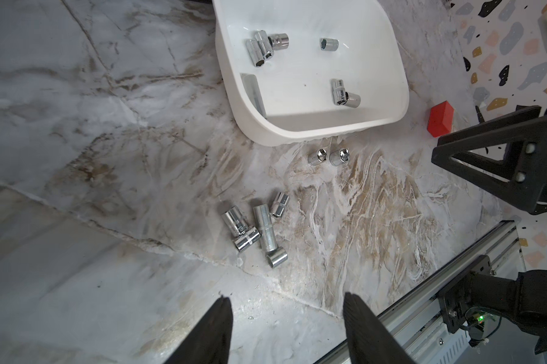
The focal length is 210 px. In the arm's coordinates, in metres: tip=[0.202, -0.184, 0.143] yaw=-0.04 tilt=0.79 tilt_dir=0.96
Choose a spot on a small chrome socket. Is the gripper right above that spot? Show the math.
Small chrome socket: pixel (317, 157)
Going straight down, the gripper lands at: (226, 264)
Gap right in the image ≈ 0.100 m
Gap up in the image ≈ 0.114 m
Image right, in the arm's axes = (cos(yaw), sin(yaw)) = (cos(-0.04), sin(-0.04)) = (0.999, -0.040)
Image up, in the arm's axes = (-sin(yaw), cos(yaw)) = (0.040, 0.999)
Move = gap right · image right + gap up · image up = 0.100 · (0.999, -0.040) + 0.114 · (0.040, 0.999) = (0.104, 0.110) m
Goal = tip + move = (0.202, -0.184) + (0.104, 0.110) = (0.306, -0.074) m
Distance to move = √(0.104² + 0.110²) = 0.151 m
Lined up (within 0.02 m)? 0.151 ≥ 0.02, so no
